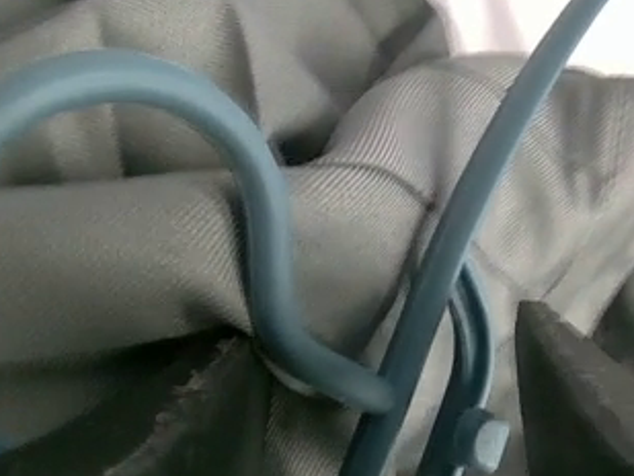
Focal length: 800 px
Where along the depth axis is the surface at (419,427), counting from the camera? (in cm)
15.6
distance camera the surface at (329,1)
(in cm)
23.6
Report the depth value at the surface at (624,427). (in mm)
87
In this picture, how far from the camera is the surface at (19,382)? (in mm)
115
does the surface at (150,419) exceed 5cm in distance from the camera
Yes.
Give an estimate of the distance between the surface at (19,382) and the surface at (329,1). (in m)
0.157
